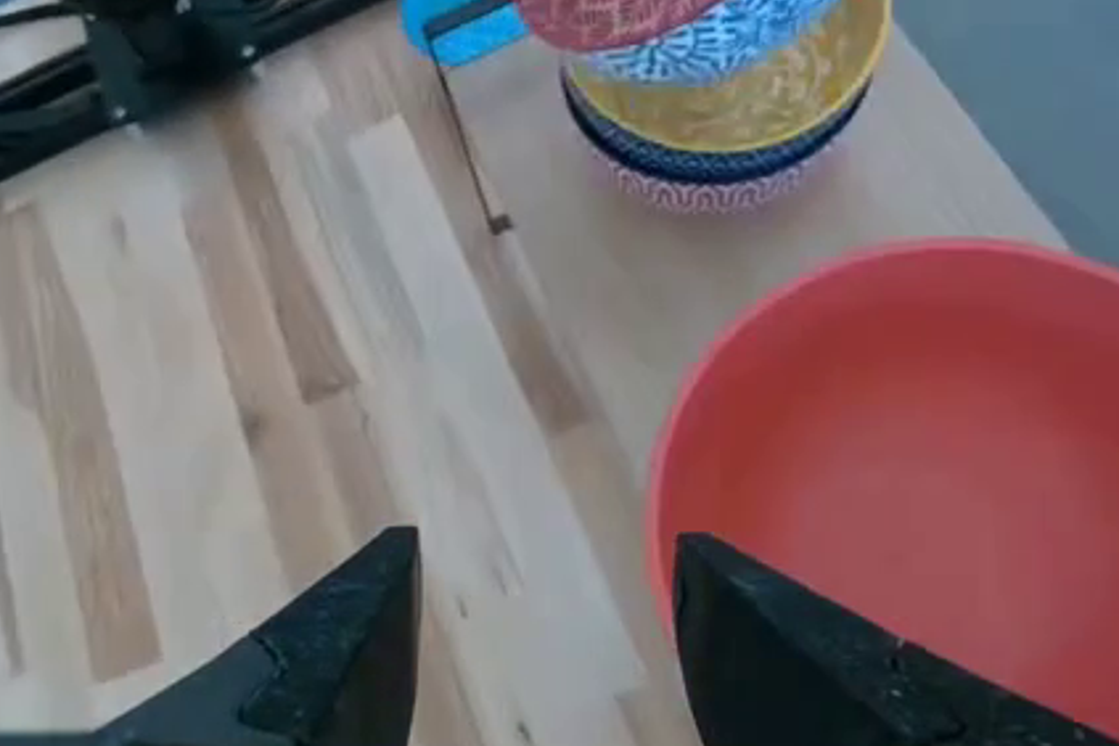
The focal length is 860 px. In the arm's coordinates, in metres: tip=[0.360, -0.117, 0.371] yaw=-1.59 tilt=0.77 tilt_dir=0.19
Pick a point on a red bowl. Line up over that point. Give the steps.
Red bowl: pixel (990, 498)
Where the gripper would land: (639, 726)
Error right in the picture ≈ 0.112 m
Error up in the picture ≈ 0.050 m
Picture right, in the arm's axes = (cos(yaw), sin(yaw)) = (cos(-1.59), sin(-1.59)) = (-0.019, -1.000)
Picture up, in the arm's axes = (-sin(yaw), cos(yaw)) = (1.000, -0.019)
Move = error right × picture right + error up × picture up = 0.112 × (-0.019, -1.000) + 0.050 × (1.000, -0.019) = (0.048, -0.113) m
Goal = tip + move = (0.360, -0.117) + (0.048, -0.113) = (0.408, -0.230) m
Distance to move = √(0.048² + (-0.113)²) = 0.123 m
Lined up already (within 0.02 m)? 0.123 ≥ 0.02, so no
